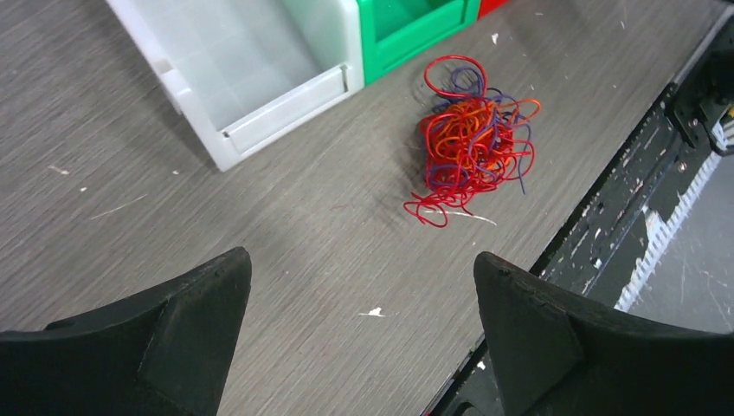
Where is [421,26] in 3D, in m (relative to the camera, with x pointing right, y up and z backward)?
(0.041, 0.138, -0.279)

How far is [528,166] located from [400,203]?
14.7cm

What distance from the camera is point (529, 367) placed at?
0.320 feet

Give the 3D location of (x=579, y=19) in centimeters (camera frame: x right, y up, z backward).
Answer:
(22.9, 20.5, -39.8)

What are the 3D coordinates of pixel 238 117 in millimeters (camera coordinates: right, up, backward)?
(-94, 68, -273)

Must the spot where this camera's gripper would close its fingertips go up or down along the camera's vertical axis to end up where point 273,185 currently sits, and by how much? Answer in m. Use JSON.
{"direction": "up", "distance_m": 0.037}

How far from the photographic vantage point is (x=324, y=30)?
0.831 ft

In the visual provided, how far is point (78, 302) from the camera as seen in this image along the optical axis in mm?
241

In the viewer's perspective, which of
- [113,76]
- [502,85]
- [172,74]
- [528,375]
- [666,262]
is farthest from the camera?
[666,262]

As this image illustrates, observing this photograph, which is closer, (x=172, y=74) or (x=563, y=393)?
(x=563, y=393)

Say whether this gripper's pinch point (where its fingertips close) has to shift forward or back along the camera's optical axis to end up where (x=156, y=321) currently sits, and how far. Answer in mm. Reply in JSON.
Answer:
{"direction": "back", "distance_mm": 67}

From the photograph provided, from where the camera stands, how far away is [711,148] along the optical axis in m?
0.47

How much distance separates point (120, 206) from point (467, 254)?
282 millimetres

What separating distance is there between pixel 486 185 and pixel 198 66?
0.757ft

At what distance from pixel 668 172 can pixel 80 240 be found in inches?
23.30

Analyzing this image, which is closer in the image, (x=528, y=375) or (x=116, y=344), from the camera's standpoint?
(x=116, y=344)

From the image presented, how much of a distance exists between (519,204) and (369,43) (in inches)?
8.64

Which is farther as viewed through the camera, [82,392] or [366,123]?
[366,123]

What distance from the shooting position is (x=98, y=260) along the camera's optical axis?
0.24 m

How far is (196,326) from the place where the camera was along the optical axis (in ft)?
0.33

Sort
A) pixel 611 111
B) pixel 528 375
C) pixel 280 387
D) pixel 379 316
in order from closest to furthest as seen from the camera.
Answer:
pixel 528 375 < pixel 280 387 < pixel 379 316 < pixel 611 111

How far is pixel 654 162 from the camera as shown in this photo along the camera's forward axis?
1.456 feet

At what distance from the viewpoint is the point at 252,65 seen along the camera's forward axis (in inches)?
10.91

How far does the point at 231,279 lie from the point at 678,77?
574 millimetres

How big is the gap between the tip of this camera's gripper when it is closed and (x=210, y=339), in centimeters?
6.2

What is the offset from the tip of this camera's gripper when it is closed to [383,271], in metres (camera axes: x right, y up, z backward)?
(0.016, -0.034, -0.169)

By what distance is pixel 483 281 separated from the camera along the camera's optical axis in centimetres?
13.4
